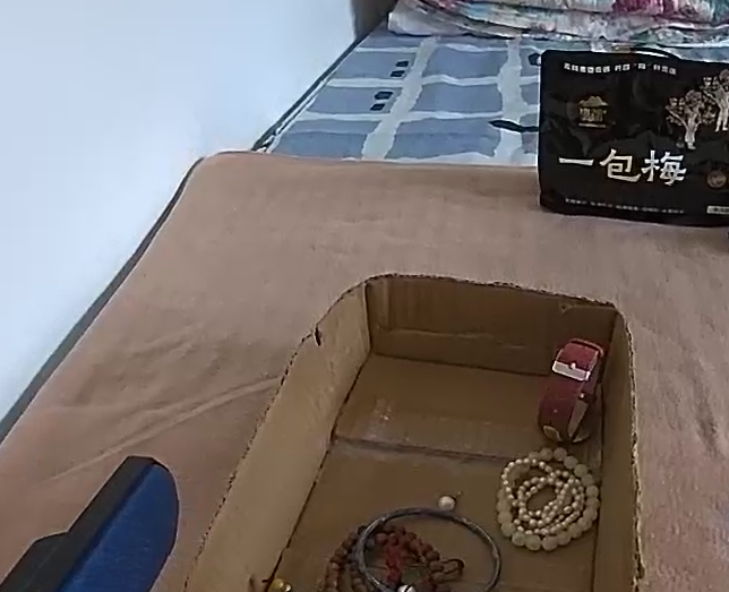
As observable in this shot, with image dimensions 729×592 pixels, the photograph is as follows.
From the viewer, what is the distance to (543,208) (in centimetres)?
62.6

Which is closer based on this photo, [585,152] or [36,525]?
[36,525]

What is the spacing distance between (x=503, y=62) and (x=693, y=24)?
0.399m

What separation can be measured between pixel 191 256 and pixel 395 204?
0.633 ft

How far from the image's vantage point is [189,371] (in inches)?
18.55

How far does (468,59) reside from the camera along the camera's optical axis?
1.083 meters

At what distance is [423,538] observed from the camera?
34.5cm

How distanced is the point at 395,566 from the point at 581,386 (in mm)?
133

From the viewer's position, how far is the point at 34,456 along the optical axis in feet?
1.343

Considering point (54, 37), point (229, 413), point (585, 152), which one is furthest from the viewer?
point (585, 152)

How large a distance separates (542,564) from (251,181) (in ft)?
1.580

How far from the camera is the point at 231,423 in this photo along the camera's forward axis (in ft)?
1.395

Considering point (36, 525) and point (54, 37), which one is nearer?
point (36, 525)

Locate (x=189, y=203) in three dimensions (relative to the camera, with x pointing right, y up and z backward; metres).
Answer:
(-0.170, 0.088, -0.657)

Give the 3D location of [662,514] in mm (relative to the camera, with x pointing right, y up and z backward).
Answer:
(158, -120, -340)

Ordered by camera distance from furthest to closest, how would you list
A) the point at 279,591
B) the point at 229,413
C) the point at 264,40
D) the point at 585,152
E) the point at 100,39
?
1. the point at 264,40
2. the point at 585,152
3. the point at 100,39
4. the point at 229,413
5. the point at 279,591

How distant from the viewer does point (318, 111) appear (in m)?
0.930

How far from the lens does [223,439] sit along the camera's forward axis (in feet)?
1.359

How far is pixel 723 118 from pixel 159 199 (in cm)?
52.3

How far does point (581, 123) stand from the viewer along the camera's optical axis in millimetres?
569

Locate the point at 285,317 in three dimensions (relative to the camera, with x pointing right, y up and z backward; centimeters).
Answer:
(-5.8, -1.6, -51.6)

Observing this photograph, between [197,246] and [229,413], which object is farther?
[197,246]

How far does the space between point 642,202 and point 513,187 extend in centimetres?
13.0
